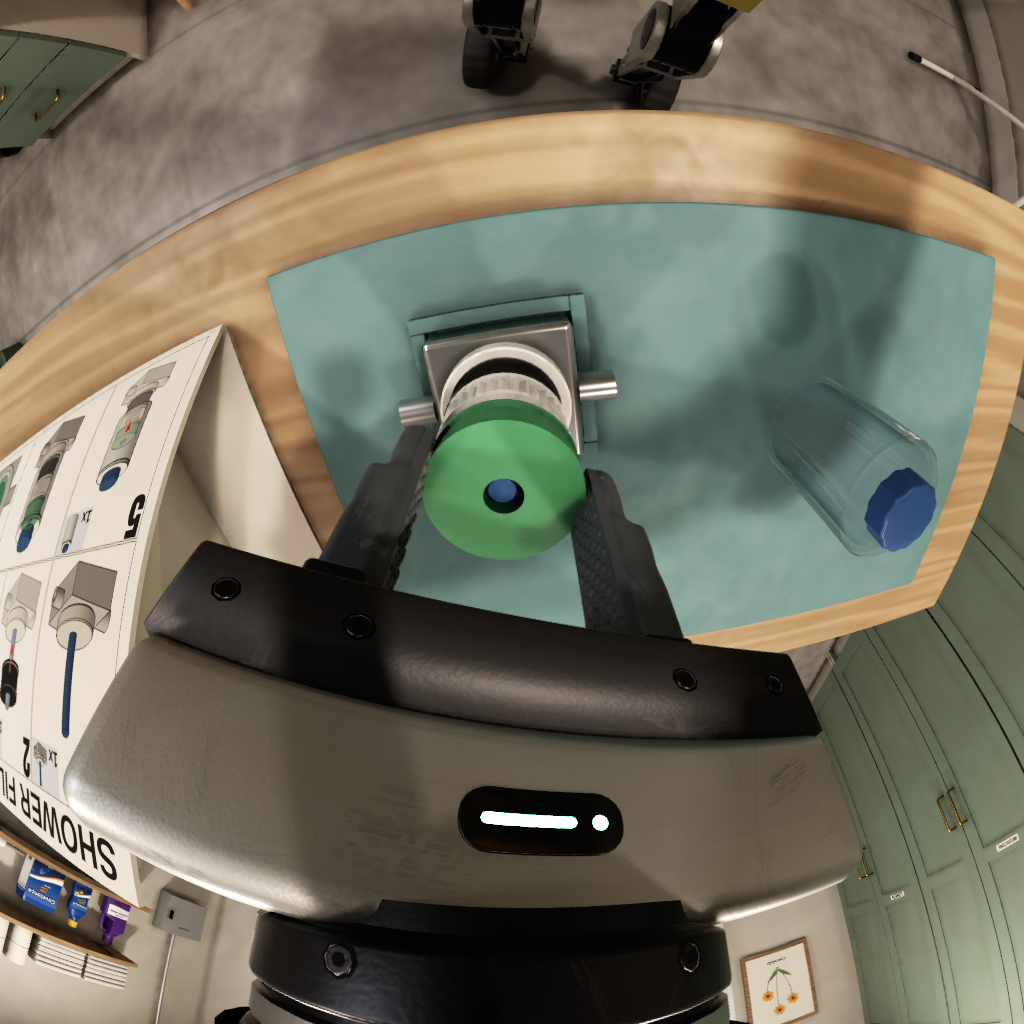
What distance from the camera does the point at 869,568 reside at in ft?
1.025

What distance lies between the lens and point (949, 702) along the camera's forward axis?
90.2cm

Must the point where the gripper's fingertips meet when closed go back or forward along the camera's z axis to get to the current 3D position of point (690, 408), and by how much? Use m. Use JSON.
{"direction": "forward", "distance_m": 0.087}

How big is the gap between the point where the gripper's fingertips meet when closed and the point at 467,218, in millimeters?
144

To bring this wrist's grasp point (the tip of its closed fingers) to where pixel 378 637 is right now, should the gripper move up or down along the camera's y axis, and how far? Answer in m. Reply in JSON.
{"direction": "down", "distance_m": 0.030}

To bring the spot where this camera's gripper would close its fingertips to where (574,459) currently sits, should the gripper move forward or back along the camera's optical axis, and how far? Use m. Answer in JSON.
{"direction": "back", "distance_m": 0.018}

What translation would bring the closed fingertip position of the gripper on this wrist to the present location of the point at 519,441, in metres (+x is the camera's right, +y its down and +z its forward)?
(0.004, -0.008, -0.021)

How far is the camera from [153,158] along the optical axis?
26.63 inches

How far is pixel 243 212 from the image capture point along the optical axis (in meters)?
0.182

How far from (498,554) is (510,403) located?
0.052 m

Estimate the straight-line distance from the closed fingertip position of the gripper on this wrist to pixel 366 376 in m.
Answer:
0.126

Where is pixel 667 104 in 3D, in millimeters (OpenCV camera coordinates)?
(303, -795, 583)

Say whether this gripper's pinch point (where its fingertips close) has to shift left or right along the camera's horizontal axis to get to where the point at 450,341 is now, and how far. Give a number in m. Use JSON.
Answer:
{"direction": "left", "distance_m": 0.026}

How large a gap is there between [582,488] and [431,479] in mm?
47

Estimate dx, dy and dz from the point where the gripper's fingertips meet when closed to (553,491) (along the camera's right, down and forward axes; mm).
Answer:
(15, 7, -12)

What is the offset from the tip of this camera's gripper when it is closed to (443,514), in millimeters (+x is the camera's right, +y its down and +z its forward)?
(-20, 14, -7)

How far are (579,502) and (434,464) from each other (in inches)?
1.86

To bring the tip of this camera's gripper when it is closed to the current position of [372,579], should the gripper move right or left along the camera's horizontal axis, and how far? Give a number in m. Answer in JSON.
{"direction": "left", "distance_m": 0.025}

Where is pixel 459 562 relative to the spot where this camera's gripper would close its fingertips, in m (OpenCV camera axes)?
(-0.034, 0.048, 0.152)

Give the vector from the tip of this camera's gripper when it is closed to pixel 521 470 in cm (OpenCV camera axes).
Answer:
(0.5, 0.1, -1.6)
